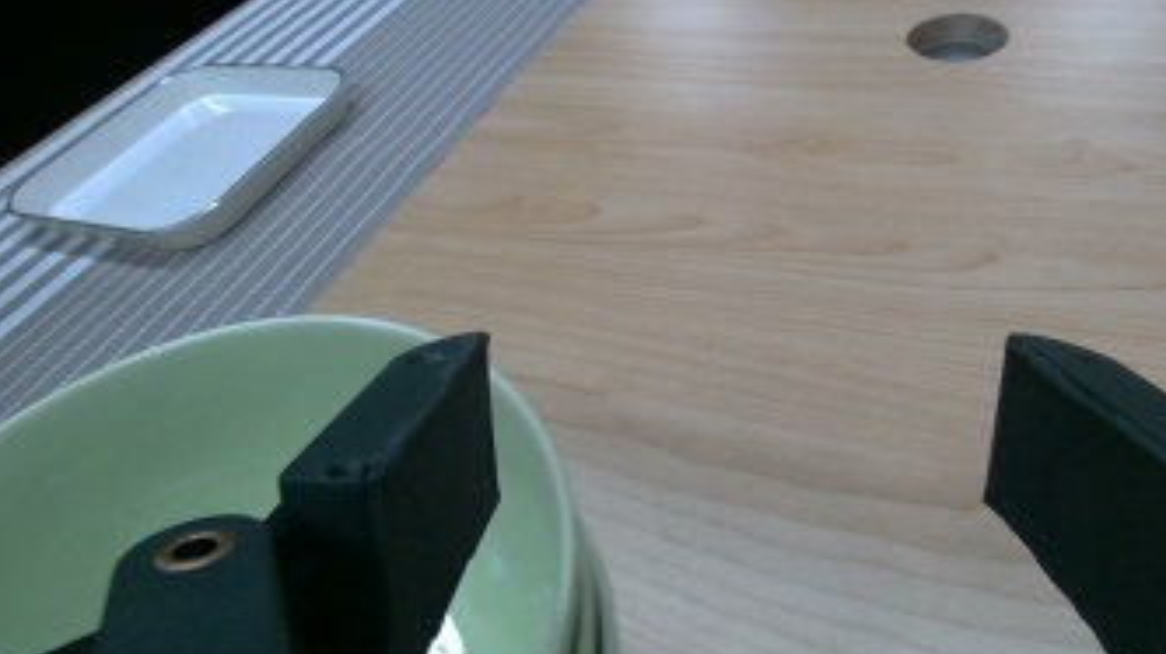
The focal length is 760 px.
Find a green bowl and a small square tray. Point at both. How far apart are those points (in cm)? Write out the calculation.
Green bowl: pixel (155, 449), depth ≈ 16.7 cm
Small square tray: pixel (169, 169), depth ≈ 43.6 cm
Difference in the image plane ≈ 21.6 cm
Depth difference = 43.6 − 16.7 = 26.9 cm
Total distance = √(difference in the image plane² + depth difference²) = √(21.6² + 26.9²) = 34.5 cm
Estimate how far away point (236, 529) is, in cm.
6.6
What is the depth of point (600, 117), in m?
0.39
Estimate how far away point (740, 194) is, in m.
0.33
